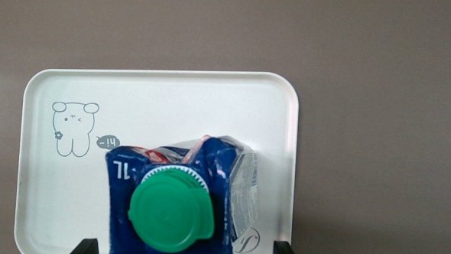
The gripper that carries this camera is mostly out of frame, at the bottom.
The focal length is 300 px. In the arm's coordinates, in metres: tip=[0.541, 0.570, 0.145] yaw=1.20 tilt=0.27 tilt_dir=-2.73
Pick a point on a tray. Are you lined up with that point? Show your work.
Tray: pixel (161, 102)
Where the gripper would land: (188, 248)
Offset right in the picture ≈ -0.066 m
Offset up in the picture ≈ 0.114 m
Picture right, in the arm's axes = (cos(yaw), sin(yaw)) = (cos(1.20), sin(1.20)) = (0.362, 0.932)
Picture up, in the arm's axes = (-sin(yaw), cos(yaw)) = (-0.932, 0.362)
Move = offset right × picture right + offset up × picture up = -0.066 × (0.362, 0.932) + 0.114 × (-0.932, 0.362) = (-0.130, -0.020) m
New position = tip + move = (0.541, 0.570) + (-0.130, -0.020) = (0.411, 0.550) m
Length of the move = √((-0.130)² + (-0.020)²) = 0.132 m
Lined up (within 0.02 m)? 0.132 ≥ 0.02, so no
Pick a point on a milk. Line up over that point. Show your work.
Milk: pixel (172, 216)
Where the gripper would land: (188, 248)
Offset right in the picture ≈ 0.007 m (measured parallel to the ground, though from here the point appears left of the landing spot)
Offset up in the picture ≈ 0.026 m
Picture right, in the arm's axes = (cos(yaw), sin(yaw)) = (cos(1.20), sin(1.20)) = (0.362, 0.932)
Picture up, in the arm's axes = (-sin(yaw), cos(yaw)) = (-0.932, 0.362)
Move = offset right × picture right + offset up × picture up = 0.007 × (0.362, 0.932) + 0.026 × (-0.932, 0.362) = (-0.022, 0.016) m
New position = tip + move = (0.541, 0.570) + (-0.022, 0.016) = (0.519, 0.586) m
Length of the move = √((-0.022)² + 0.016²) = 0.027 m
Lined up already (within 0.02 m)? 0.027 ≥ 0.02, so no
